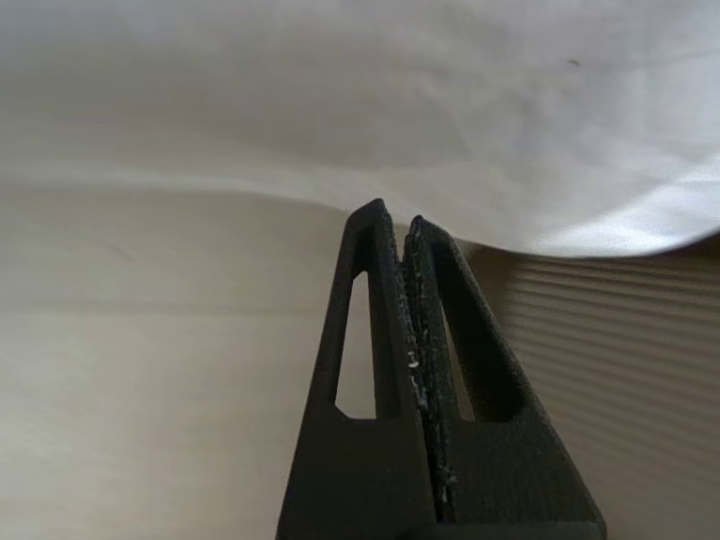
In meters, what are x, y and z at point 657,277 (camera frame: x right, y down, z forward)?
(0.231, 0.006, 0.471)

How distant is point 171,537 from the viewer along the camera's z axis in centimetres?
55.6

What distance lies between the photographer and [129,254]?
1.652 feet

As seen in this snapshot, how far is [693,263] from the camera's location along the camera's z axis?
1.509ft

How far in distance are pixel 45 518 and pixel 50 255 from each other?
8.61 inches

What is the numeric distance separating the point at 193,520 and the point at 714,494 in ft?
1.425

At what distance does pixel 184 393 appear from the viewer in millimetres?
546

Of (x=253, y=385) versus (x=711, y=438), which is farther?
(x=253, y=385)

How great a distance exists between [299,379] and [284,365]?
2.1cm

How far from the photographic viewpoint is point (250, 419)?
1.917 feet

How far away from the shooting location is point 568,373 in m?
0.526

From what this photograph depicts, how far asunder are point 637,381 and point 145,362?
0.405 metres

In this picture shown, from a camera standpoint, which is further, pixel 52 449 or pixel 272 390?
pixel 272 390

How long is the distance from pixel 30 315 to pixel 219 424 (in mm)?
192

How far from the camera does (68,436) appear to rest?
501 mm

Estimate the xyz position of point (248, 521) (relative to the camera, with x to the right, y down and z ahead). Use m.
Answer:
(-0.110, 0.247, 0.596)

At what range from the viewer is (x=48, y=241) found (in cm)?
47.1

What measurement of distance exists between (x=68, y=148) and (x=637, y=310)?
0.459m

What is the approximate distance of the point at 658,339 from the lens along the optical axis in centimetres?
46.1

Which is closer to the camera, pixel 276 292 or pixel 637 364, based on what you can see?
pixel 637 364

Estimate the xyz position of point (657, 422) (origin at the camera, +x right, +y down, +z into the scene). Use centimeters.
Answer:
(22.3, 11.4, 45.6)
